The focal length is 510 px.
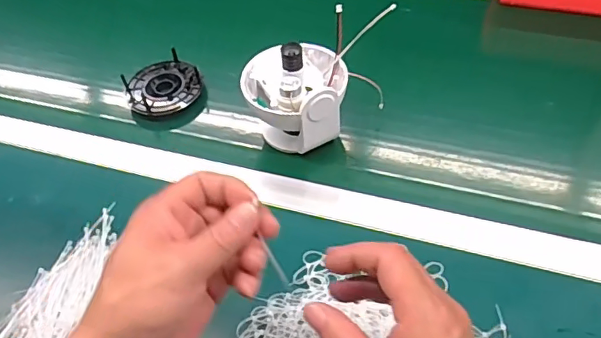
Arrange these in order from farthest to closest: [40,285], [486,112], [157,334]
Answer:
[486,112], [40,285], [157,334]

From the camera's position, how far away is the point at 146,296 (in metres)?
0.28

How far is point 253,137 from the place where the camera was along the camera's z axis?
0.62 meters

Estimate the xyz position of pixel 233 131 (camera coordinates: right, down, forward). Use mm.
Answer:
(-82, -46, 624)

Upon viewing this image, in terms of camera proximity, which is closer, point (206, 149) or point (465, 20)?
point (206, 149)

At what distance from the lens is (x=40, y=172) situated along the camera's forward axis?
1.975 ft

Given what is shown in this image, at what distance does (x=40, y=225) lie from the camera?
22.24 inches

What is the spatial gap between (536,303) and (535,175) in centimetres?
15.4

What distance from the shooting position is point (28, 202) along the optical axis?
1.905 feet

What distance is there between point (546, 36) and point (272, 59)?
0.47 meters

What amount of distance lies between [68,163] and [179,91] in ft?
0.53

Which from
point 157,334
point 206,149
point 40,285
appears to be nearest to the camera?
point 157,334

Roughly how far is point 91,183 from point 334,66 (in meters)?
0.32

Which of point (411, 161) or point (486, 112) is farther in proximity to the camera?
point (486, 112)

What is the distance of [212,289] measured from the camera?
1.105 ft

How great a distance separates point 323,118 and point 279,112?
48mm

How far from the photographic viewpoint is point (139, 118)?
25.90 inches

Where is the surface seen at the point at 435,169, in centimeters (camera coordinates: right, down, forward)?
(14.8, 0.0, 56.4)

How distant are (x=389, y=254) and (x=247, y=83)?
33.9 centimetres

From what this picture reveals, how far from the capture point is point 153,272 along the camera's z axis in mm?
285

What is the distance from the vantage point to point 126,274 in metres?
0.29

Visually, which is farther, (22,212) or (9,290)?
(22,212)

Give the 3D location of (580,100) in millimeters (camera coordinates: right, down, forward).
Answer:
(470, -115, 867)
